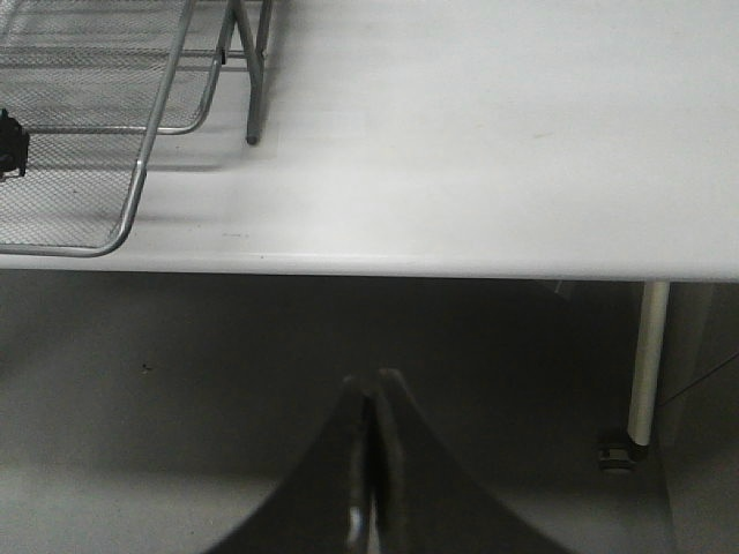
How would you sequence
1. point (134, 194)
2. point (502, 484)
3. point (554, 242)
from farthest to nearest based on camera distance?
point (502, 484) > point (554, 242) > point (134, 194)

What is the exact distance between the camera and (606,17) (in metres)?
0.540

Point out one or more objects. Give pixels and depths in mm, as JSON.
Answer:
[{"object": "table leg", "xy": [652, 359], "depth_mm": 778}]

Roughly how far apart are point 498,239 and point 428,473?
37.2 cm

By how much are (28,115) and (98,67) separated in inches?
3.00

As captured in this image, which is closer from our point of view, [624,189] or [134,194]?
[134,194]

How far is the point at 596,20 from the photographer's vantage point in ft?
1.766

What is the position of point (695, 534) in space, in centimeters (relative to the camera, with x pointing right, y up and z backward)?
(49.0, -40.3, -85.0)

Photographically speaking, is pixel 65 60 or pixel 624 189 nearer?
pixel 624 189

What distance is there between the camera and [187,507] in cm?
105.7

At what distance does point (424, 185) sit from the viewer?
0.460 meters

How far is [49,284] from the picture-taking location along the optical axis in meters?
1.242

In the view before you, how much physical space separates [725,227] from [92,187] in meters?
0.499

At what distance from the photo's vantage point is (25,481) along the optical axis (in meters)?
1.096

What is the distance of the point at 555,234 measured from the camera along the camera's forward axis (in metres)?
0.432

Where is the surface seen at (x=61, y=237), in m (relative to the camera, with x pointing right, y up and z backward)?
(-0.241, 0.021, -0.454)

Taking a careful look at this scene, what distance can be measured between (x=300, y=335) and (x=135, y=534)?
1.533 feet

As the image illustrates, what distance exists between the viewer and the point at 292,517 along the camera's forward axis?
6.7 cm
